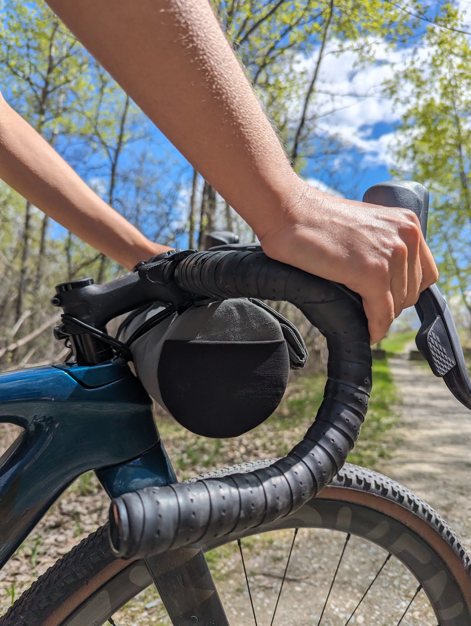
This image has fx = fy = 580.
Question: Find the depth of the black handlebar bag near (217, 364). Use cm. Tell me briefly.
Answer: 38.3 centimeters, roughly.

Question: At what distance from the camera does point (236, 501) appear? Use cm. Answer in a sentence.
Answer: The depth is 30.0 centimeters.

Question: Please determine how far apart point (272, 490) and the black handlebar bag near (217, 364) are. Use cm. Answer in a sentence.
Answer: The distance is about 10.1 centimeters.

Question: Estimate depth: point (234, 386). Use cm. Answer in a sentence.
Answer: I'd say 38.5 centimeters.

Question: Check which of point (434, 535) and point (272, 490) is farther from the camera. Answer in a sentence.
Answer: It would be point (434, 535).

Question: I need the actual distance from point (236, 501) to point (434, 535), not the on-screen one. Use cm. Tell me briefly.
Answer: Just about 27.4 centimeters.

